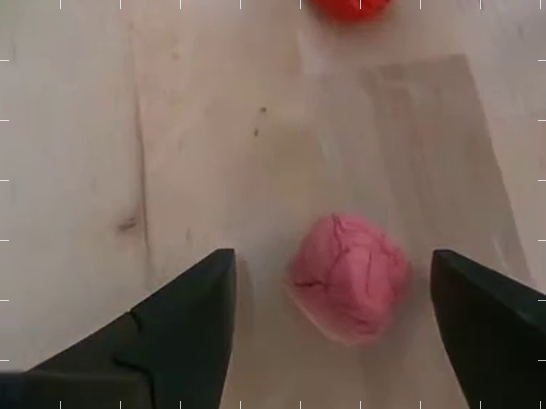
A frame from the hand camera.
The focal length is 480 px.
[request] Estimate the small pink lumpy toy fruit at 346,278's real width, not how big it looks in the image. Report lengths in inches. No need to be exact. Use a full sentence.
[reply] The small pink lumpy toy fruit at 346,278 is roughly 1 inch across.
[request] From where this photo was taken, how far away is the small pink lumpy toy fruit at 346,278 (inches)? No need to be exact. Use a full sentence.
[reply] From where the picture was taken, the small pink lumpy toy fruit at 346,278 is about 4 inches away.
